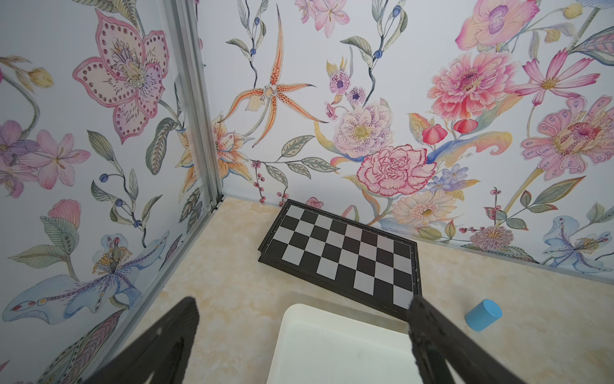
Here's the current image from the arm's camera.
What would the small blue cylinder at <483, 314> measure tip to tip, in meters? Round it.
It's about 0.06 meters long.
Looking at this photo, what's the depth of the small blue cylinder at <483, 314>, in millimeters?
Estimated at 372 millimeters.
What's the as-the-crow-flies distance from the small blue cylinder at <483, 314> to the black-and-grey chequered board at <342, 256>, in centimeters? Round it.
Around 25 centimeters.
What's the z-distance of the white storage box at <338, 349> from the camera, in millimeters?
It's roughly 344 millimeters from the lens.
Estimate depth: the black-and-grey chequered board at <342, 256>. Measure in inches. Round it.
It's roughly 17 inches from the lens.
